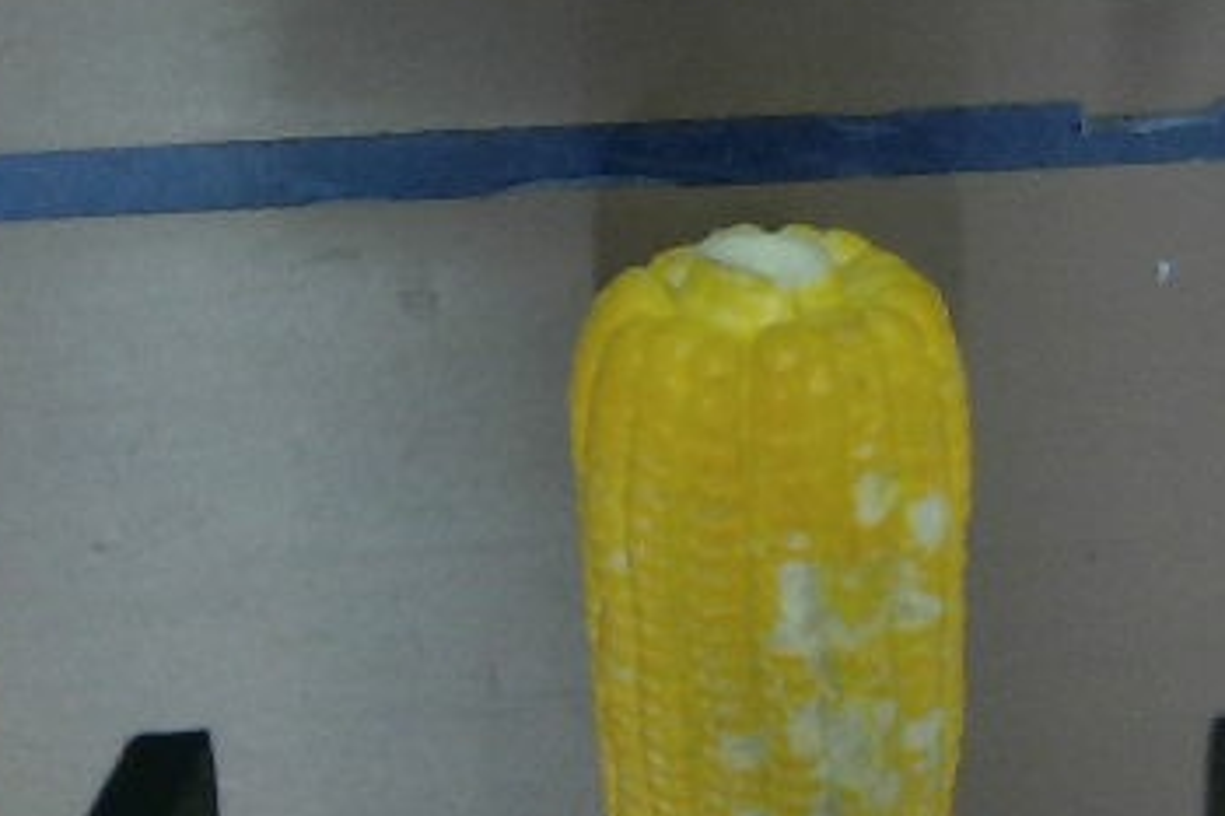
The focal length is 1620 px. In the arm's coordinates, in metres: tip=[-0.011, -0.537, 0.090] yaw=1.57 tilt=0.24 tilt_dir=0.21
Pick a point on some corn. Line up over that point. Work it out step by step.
Corn: pixel (768, 393)
Going straight down, the gripper lands at: (661, 552)
Offset right in the image ≈ 0.013 m
Offset up in the image ≈ 0.020 m
Image right, in the arm's axes = (cos(yaw), sin(yaw)) = (cos(1.57), sin(1.57)) = (0.001, 1.000)
Image up, in the arm's axes = (-sin(yaw), cos(yaw)) = (-1.000, 0.001)
Move = offset right × image right + offset up × image up = 0.013 × (0.001, 1.000) + 0.020 × (-1.000, 0.001) = (-0.020, 0.013) m
Goal = tip + move = (-0.011, -0.537) + (-0.020, 0.013) = (-0.031, -0.524) m
Length of the move = √((-0.020)² + 0.013²) = 0.024 m
Lined up before moving (within 0.02 m)? 0.024 ≥ 0.02, so no
